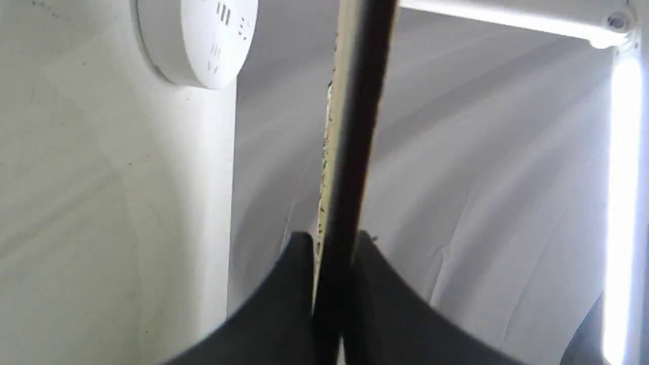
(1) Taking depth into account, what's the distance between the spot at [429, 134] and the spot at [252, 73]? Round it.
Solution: Approximately 51 cm.
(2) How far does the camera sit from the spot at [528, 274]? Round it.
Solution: I'd estimate 133 cm.
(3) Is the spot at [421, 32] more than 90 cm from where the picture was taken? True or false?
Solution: True.
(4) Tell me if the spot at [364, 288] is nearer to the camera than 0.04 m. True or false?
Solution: False.
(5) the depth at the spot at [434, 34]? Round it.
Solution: Its depth is about 116 cm.
